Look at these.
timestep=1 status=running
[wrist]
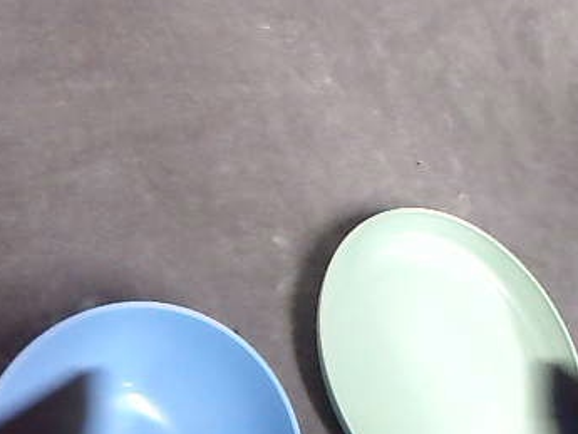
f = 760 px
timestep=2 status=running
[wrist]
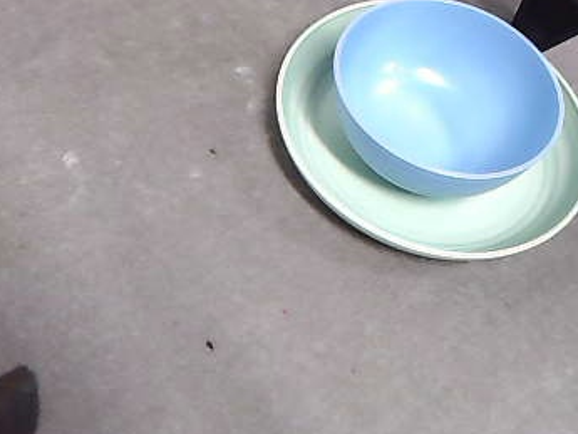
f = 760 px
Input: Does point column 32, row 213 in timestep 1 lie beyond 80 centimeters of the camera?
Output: No
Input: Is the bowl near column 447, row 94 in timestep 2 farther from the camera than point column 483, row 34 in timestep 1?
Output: No
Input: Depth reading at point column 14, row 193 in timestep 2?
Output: 41.6 centimeters
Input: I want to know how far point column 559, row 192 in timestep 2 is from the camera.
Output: 45.9 centimeters
